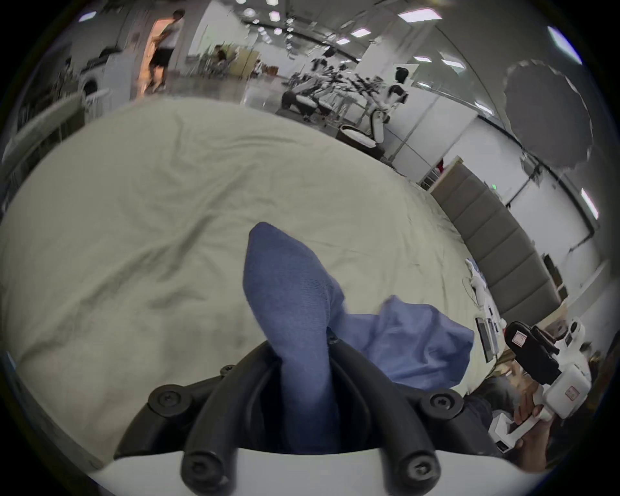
Query: Tell me the distance between the camera and the spot at (192, 188). Use cm. A rough figure will do.
Result: 26 centimetres
Query: Tell me the distance between the camera and the spot at (434, 163). Use cm. A rough figure will do.
Result: 217 centimetres
Query: Tell me the distance between the camera and the spot at (321, 89). Use cm. A rough figure will do.
Result: 362 centimetres
Query: Tell me the distance between the camera and the spot at (227, 340). Use cm. A rough figure will do.
Result: 17 centimetres
Query: Tell me the distance between the camera and the spot at (360, 172). Use cm. A rough figure will do.
Result: 66 centimetres
Query: Tell me the distance between the camera and the spot at (397, 265). Use cm. A rough figure will do.
Result: 38 centimetres
Query: Tell me the distance from the viewpoint to the spot at (442, 180). Use cm. A rough figure will do.
Result: 104 centimetres
Query: Measure the spot at (192, 188) to the spot at (321, 89), straight line. Use cm. A rough figure will do.
Result: 529 centimetres
